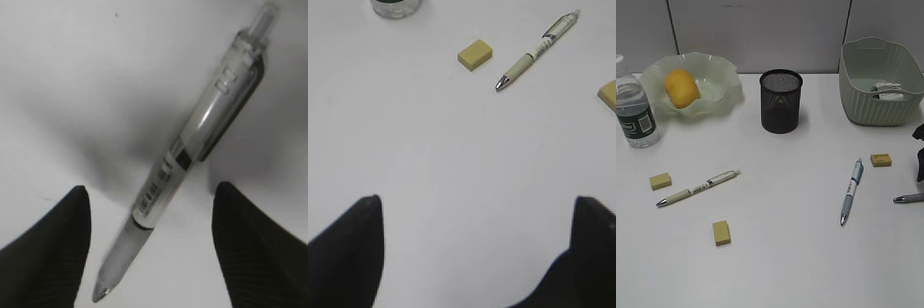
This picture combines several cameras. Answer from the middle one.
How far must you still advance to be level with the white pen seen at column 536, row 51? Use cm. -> The white pen seen at column 536, row 51: 33.4 cm.
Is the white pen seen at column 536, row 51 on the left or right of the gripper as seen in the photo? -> Right, judging by the image.
